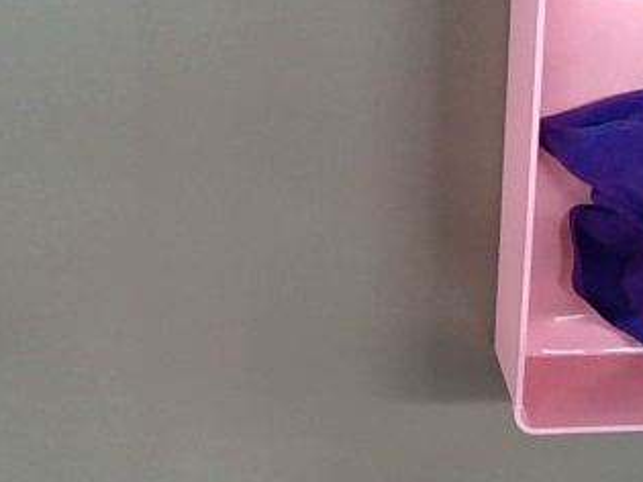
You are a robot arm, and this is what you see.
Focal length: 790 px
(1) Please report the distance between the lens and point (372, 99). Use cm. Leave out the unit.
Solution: 55.4
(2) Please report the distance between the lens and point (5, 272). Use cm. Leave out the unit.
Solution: 58.2
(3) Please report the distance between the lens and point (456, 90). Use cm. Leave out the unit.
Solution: 55.5
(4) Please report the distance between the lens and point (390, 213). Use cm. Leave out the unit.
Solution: 57.7
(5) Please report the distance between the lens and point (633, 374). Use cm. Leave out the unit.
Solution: 57.7
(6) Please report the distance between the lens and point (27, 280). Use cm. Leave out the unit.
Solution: 58.4
